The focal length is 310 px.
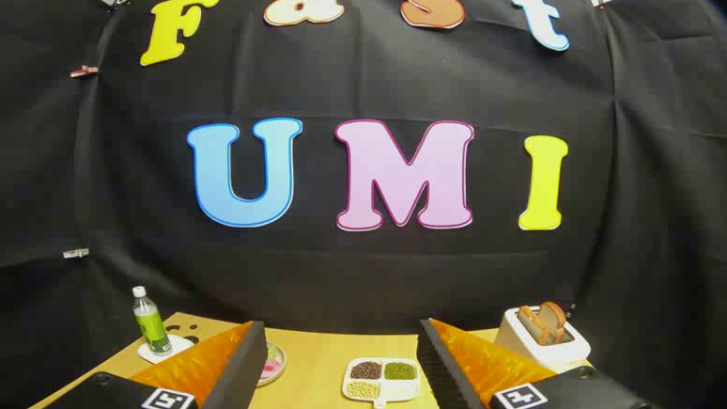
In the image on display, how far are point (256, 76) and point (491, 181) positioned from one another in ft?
2.266

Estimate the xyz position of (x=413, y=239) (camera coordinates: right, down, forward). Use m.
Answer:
(0.127, 0.100, 0.766)

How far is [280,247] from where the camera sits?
77.9 cm

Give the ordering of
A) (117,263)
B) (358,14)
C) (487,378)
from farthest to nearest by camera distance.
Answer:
(117,263), (358,14), (487,378)

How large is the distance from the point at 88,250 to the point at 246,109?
82.0 cm

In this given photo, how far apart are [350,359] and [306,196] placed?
48.1 centimetres

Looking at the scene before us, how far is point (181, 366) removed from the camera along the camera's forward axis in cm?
8.8

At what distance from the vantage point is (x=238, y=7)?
0.691 meters

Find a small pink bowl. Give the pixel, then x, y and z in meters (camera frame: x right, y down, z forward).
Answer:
(274, 364), at (-0.200, 0.426, 0.603)

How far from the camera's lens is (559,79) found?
0.695 meters

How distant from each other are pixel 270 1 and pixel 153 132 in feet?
1.876

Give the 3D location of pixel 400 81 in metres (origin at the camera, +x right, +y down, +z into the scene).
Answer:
(0.097, -0.355, 0.716)

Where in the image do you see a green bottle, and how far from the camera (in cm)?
(149, 321), 54.6 cm

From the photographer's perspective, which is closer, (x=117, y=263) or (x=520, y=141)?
(x=520, y=141)

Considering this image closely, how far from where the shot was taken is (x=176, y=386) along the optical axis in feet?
0.240

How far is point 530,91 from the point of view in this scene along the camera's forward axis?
2.317 ft

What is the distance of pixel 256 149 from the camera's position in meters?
0.744

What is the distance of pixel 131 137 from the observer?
746 millimetres

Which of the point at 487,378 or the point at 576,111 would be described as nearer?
the point at 487,378
